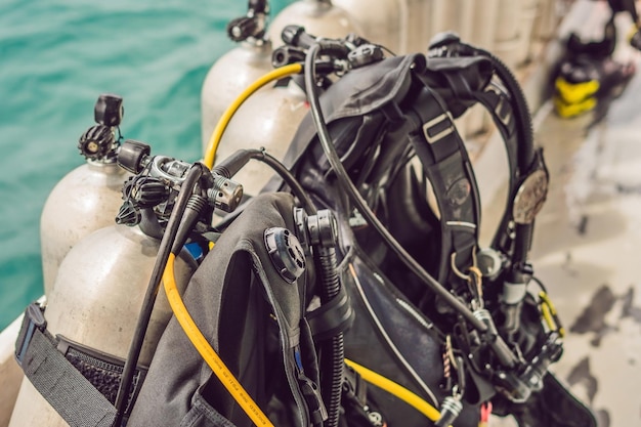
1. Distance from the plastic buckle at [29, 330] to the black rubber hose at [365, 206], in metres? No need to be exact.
0.5 m
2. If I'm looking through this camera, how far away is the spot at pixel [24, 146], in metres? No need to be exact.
1.9 m
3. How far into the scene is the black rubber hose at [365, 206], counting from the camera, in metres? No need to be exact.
1.5 m
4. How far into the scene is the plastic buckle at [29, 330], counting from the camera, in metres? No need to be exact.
1.4 m
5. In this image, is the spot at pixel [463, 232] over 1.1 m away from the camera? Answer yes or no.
yes
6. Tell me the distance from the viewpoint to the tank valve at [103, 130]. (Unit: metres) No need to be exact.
1.5 m
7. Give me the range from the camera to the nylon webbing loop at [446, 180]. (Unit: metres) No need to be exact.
1.6 m
